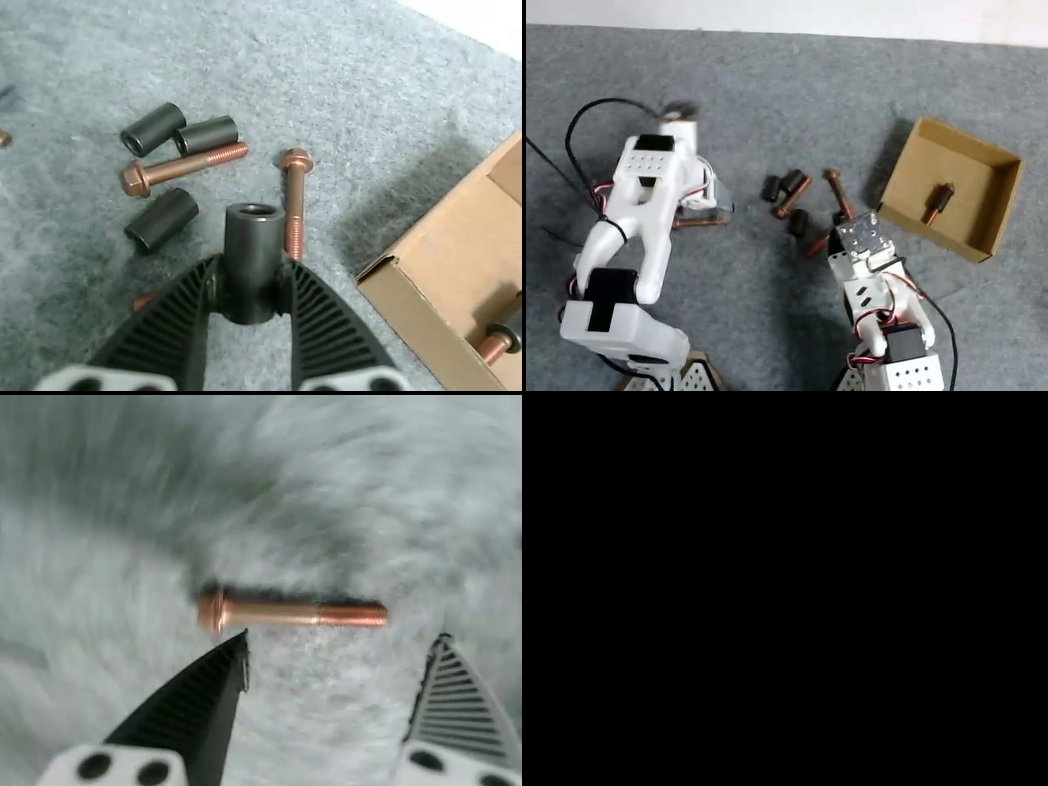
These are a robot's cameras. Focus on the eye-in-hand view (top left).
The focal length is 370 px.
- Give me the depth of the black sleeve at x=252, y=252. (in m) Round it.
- around 0.12 m
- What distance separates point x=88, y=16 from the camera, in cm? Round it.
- around 25 cm
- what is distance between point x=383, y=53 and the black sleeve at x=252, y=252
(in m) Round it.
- around 0.27 m
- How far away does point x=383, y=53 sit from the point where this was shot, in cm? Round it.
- around 32 cm
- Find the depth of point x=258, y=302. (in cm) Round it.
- around 12 cm
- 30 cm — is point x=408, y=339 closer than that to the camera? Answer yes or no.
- yes
